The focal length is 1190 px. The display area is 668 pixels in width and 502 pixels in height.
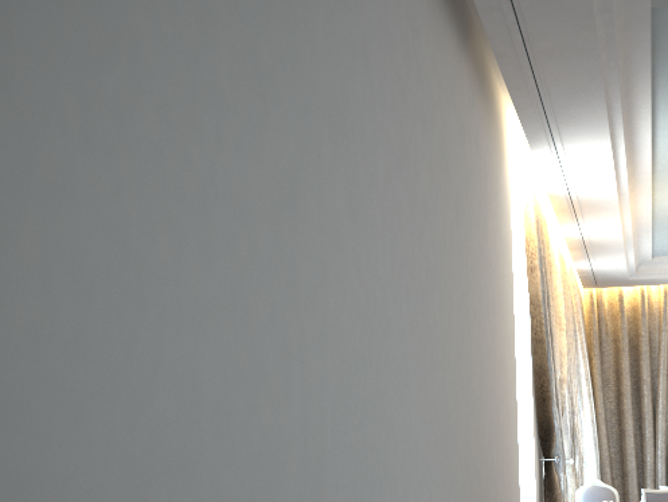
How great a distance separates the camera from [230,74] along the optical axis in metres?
3.43

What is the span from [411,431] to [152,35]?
10.5 feet

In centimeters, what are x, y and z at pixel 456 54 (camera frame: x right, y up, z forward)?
(79, 126, 778)

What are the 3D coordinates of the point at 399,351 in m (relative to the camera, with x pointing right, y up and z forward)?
(0.31, -0.47, 5.51)

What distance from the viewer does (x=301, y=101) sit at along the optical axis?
13.6 ft

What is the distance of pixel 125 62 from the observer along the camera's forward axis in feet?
8.98

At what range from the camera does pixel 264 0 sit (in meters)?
3.79

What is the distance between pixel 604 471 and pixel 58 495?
52.2 ft

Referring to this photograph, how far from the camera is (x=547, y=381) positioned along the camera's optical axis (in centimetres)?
1175

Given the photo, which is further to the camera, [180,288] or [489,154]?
[489,154]

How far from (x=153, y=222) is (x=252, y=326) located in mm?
728

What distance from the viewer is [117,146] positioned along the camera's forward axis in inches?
105

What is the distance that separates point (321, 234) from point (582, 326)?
12565 mm

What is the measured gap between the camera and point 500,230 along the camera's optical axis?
9.69 metres

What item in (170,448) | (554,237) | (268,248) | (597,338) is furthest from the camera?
(597,338)

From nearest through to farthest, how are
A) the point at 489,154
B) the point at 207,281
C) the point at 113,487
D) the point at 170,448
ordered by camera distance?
the point at 113,487 < the point at 170,448 < the point at 207,281 < the point at 489,154

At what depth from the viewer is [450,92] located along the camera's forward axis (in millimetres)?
7471

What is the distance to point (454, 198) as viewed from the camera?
24.3 ft

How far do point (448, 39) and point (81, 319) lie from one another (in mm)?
5388

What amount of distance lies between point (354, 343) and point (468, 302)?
3.16 m

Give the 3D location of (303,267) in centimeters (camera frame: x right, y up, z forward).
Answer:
(-10, -6, 403)

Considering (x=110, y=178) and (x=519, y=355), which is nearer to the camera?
(x=110, y=178)

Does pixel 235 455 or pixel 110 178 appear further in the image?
pixel 235 455
